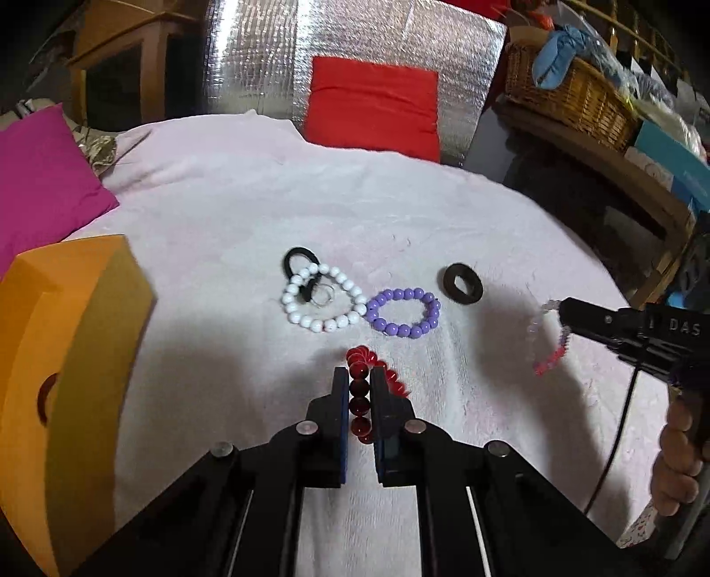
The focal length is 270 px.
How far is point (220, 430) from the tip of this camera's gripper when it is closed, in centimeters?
8.9

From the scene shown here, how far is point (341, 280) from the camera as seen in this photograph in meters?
0.231

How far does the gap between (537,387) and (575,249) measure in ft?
1.452

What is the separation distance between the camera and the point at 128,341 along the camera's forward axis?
14.0cm

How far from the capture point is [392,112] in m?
0.637

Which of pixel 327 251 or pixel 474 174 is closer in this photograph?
pixel 327 251

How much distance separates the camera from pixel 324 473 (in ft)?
0.207

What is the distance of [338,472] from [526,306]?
0.271 metres

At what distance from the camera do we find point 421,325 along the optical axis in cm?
20.5

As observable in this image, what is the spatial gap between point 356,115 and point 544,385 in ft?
2.479

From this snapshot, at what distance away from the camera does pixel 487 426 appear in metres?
0.157

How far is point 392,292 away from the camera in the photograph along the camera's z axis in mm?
225

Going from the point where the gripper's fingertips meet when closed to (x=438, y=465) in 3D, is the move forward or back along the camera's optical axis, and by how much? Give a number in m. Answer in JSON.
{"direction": "back", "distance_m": 0.073}

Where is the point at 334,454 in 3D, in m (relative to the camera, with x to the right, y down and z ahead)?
(-0.005, 0.042, 0.068)

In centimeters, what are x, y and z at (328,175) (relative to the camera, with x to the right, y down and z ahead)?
(-4.1, -21.0, 40.6)

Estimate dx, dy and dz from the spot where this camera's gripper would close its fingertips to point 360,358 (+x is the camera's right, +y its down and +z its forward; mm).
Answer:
(4, -6, 12)

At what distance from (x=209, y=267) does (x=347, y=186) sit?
24.2cm

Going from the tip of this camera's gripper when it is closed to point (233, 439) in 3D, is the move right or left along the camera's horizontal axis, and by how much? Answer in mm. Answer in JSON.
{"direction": "left", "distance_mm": 70}

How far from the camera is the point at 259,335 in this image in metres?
0.186

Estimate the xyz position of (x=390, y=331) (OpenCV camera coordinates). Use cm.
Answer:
(2.7, 2.0, 19.9)

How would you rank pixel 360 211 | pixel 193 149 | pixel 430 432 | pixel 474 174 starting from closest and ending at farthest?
pixel 430 432, pixel 360 211, pixel 193 149, pixel 474 174

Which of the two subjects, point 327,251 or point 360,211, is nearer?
point 327,251

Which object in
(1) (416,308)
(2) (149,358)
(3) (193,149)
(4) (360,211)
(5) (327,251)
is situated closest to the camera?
(2) (149,358)

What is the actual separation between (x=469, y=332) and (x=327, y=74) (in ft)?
2.762

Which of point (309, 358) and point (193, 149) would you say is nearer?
point (309, 358)

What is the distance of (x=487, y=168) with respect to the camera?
93.8 cm

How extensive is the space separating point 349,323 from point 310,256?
0.263 ft
